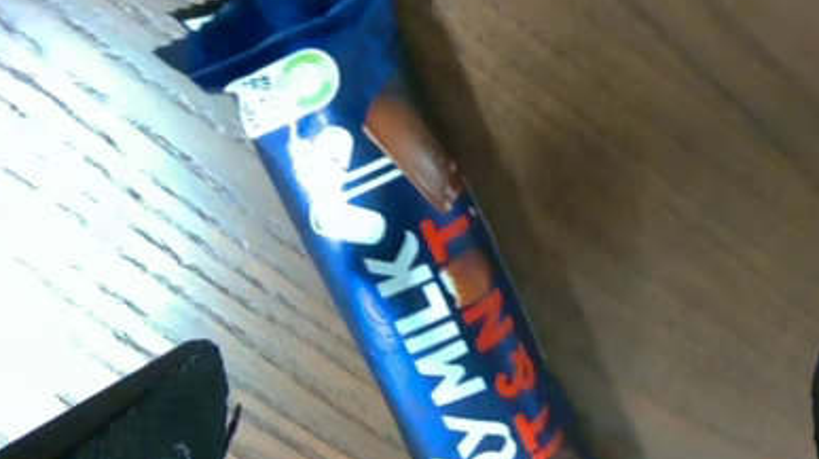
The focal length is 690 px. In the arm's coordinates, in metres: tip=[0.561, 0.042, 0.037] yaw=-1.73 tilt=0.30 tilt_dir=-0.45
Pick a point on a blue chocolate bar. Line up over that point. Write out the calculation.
Blue chocolate bar: at (403, 290)
Going straight down, the gripper lands at: (496, 315)
Gap right in the picture: about -0.016 m
Gap up in the picture: about 0.006 m
Picture right, in the arm's axes = (cos(yaw), sin(yaw)) = (cos(-1.73), sin(-1.73)) = (-0.159, -0.987)
Picture up, in the arm's axes = (-sin(yaw), cos(yaw)) = (0.987, -0.159)
Move = gap right * picture right + gap up * picture up = -0.016 * (-0.159, -0.987) + 0.006 * (0.987, -0.159) = (0.008, 0.015) m
New position = tip + move = (0.561, 0.042) + (0.008, 0.015) = (0.569, 0.057) m
Length of the move = sqrt(0.008^2 + 0.015^2) = 0.017 m
Lined up to begin with (within 0.02 m)? 0.017 < 0.02, so yes
